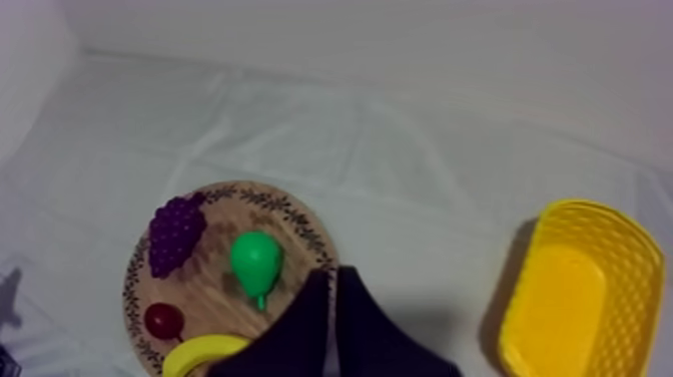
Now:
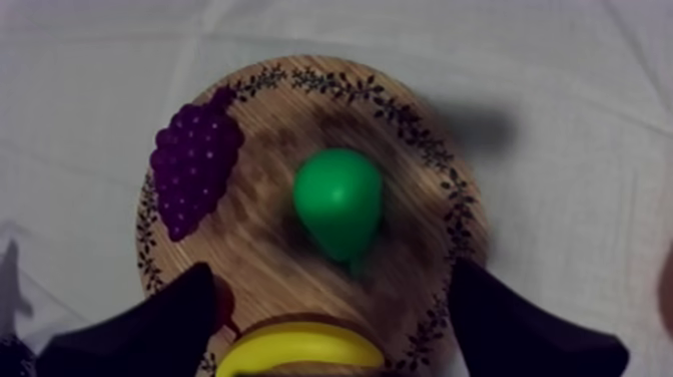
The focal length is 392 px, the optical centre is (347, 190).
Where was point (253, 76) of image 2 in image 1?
[218, 190]
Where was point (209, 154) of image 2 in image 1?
[186, 227]
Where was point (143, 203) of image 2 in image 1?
[135, 255]
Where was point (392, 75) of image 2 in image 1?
[296, 197]
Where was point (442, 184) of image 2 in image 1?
[317, 260]
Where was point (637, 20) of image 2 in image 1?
[468, 162]
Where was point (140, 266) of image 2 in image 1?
[124, 294]
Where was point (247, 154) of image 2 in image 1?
[207, 235]
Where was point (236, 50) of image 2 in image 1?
[210, 172]
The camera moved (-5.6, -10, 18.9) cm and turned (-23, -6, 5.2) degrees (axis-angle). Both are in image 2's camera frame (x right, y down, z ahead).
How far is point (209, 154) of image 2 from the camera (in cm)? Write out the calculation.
Same point in image 1: (186, 227)
Lens distortion: too large to triangulate
Depth by eye ≈ 28.2 cm
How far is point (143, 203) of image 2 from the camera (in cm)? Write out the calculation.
Same point in image 1: (135, 255)
Lens distortion: too large to triangulate
Depth by eye ≈ 32.8 cm
